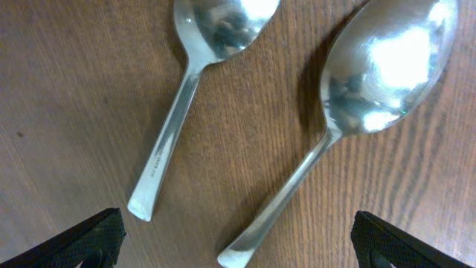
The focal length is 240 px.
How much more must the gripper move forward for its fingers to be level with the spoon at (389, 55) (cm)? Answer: 2.6
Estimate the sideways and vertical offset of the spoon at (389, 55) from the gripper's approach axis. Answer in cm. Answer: 6.0 right and 6.0 up
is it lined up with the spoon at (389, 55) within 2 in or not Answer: no
